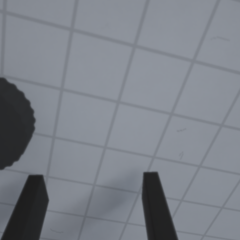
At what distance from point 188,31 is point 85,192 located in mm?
103

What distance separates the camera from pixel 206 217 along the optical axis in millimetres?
158

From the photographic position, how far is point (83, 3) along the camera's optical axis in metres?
0.094

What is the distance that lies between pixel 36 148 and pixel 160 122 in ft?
0.218

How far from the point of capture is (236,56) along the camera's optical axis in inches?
4.24

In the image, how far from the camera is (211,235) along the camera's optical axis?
0.547 feet

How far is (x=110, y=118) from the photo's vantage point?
0.393 ft

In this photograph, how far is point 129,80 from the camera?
0.111 metres

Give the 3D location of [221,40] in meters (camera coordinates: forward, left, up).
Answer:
(0.104, -0.043, 0.034)

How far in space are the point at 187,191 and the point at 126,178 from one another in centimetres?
3.8

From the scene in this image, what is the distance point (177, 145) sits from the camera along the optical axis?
0.130 meters

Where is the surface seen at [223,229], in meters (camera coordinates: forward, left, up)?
(0.164, -0.069, -0.073)

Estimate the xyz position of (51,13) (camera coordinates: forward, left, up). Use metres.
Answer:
(0.096, 0.028, 0.043)

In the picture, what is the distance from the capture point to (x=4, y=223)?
0.153 m

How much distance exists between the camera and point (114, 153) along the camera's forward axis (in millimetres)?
130
